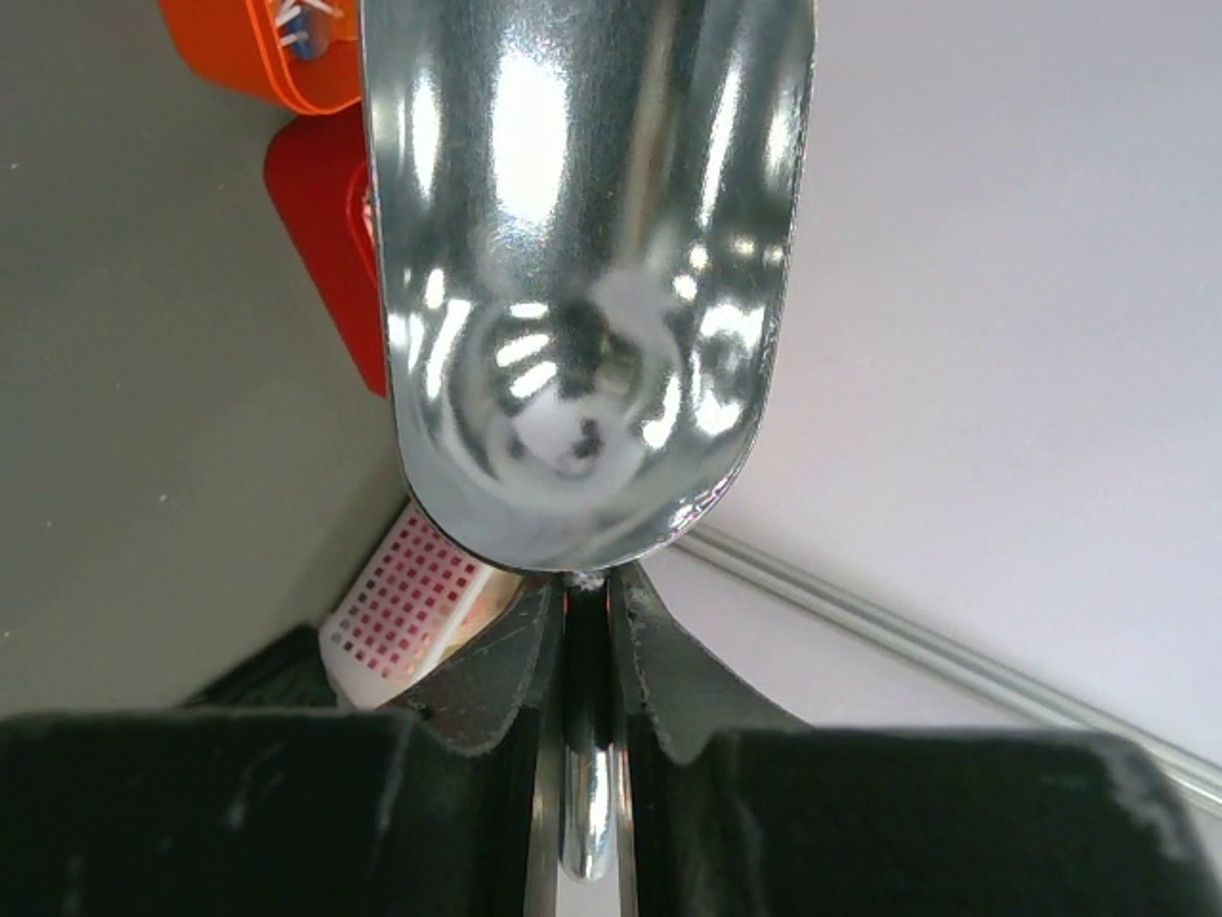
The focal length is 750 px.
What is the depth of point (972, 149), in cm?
42.3
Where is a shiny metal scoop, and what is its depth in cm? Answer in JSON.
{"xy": [587, 161], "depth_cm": 10.6}
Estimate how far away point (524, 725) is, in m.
0.070
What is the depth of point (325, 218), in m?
0.341
